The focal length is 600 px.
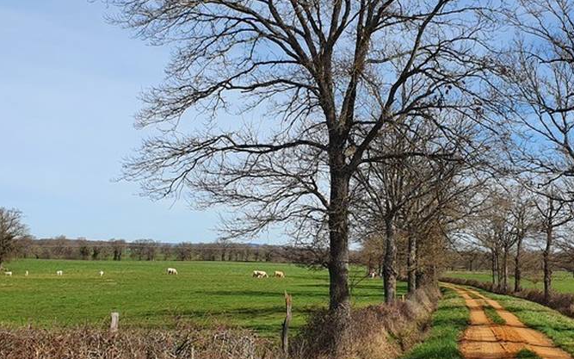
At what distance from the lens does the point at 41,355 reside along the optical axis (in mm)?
10435

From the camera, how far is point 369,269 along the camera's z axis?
31.0 m

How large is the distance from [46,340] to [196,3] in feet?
25.9

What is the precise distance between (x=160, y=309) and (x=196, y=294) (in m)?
16.6

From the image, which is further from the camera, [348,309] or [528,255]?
[528,255]

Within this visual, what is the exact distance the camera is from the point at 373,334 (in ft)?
55.9

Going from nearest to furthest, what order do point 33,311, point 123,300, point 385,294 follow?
point 385,294 → point 33,311 → point 123,300

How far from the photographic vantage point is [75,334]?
37.0 ft

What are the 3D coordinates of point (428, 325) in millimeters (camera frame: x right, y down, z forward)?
(5915, 6116, 25146)

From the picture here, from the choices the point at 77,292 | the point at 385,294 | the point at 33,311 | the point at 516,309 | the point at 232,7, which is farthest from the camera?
the point at 77,292

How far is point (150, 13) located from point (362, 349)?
973cm

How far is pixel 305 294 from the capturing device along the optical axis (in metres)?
58.0

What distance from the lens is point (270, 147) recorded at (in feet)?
50.3

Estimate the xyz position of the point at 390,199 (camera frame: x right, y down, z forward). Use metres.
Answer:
(4.86, 0.93, 28.15)

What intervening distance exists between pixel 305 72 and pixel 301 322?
1801 centimetres

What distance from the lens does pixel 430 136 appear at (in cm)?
1554

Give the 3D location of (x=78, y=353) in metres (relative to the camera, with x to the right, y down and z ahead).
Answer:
(-3.67, 3.06, 10.91)

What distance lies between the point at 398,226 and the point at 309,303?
16.8m

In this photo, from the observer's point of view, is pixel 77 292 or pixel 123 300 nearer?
pixel 123 300

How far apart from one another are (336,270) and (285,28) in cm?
633

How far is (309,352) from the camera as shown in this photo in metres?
14.6

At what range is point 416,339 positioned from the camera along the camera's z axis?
67.4ft
